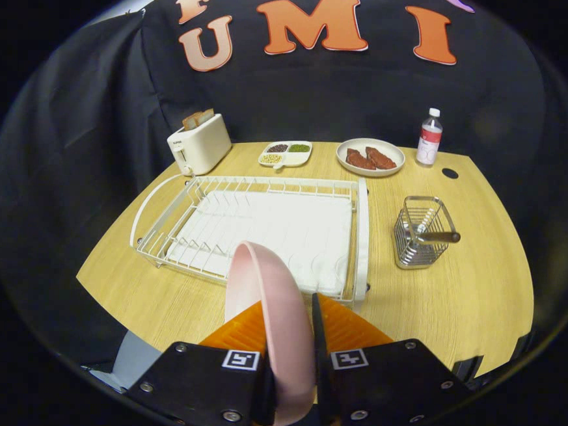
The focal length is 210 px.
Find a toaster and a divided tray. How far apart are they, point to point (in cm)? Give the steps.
Toaster: pixel (199, 142), depth ≈ 54.1 cm
Divided tray: pixel (285, 153), depth ≈ 63.6 cm
Difference across the image ≈ 24.7 cm
Depth difference = 63.6 − 54.1 = 9.5 cm
Total distance = √(difference across the image² + depth difference²) = √(24.7² + 9.5²) = 26.5 cm
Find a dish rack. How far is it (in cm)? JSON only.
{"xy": [256, 227], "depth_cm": 42.1}
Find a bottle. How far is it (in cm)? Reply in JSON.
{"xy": [429, 137], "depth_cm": 45.2}
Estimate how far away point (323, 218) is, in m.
0.417
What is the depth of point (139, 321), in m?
0.263
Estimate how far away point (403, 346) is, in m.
0.061
